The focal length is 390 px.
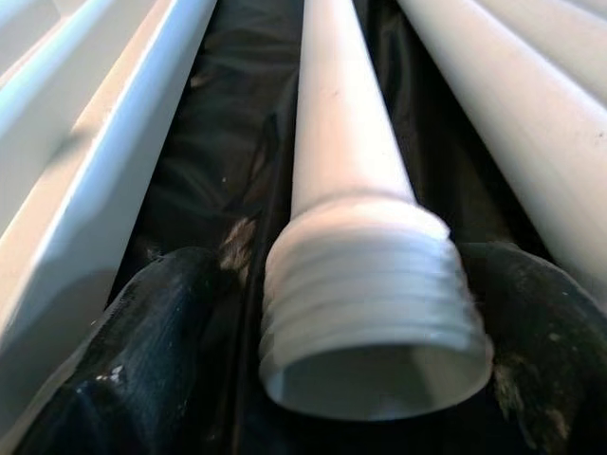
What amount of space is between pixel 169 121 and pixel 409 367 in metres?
0.13

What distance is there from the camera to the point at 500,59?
131 millimetres

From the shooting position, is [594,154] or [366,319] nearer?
[366,319]

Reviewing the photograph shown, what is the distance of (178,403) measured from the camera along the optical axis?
0.07 meters

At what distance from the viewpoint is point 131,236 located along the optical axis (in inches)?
4.70

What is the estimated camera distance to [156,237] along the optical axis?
120 millimetres

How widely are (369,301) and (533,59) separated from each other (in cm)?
10.6

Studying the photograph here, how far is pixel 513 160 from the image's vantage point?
0.11 meters

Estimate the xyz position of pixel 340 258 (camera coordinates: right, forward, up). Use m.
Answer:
(0.006, 0.073, -0.007)

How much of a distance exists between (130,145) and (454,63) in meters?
0.12

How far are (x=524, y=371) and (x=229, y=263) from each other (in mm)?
77

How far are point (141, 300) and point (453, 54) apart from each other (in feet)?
0.49

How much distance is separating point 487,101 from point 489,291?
8.0 centimetres

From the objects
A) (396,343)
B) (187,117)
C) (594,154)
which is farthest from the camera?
(187,117)

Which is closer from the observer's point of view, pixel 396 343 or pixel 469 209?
pixel 396 343

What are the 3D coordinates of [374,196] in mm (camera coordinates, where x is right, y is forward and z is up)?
(15, 84, 5)

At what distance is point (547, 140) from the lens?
0.338ft

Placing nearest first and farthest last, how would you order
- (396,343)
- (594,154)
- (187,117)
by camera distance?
1. (396,343)
2. (594,154)
3. (187,117)

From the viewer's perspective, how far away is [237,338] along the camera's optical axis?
9.1cm

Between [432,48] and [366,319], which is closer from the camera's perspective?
[366,319]

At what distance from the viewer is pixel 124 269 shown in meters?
0.11

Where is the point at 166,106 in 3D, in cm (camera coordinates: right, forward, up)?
(-5.9, 15.9, 4.8)

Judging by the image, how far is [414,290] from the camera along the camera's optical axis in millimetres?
68
